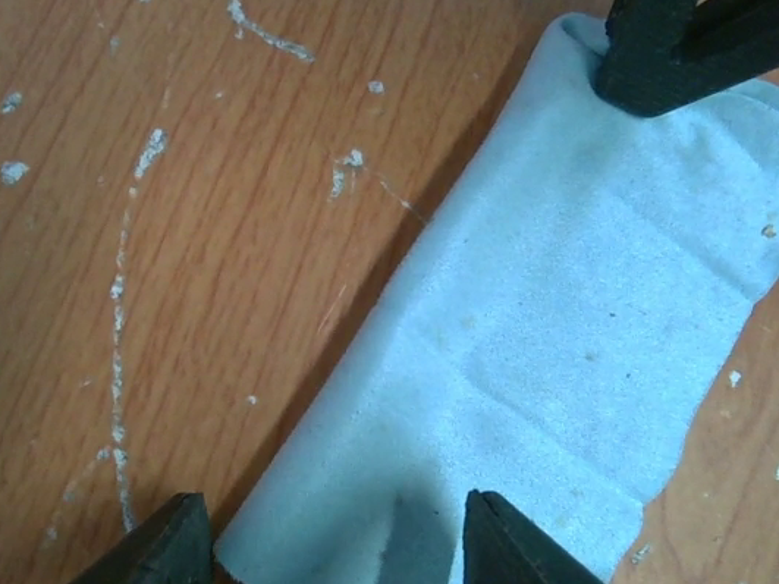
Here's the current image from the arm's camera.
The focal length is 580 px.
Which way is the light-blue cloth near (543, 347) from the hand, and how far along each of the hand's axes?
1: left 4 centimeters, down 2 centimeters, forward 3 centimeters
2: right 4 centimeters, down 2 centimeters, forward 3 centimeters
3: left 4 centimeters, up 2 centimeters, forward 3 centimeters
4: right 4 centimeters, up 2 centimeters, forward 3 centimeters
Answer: 4
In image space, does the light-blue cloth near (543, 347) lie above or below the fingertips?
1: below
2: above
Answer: 2
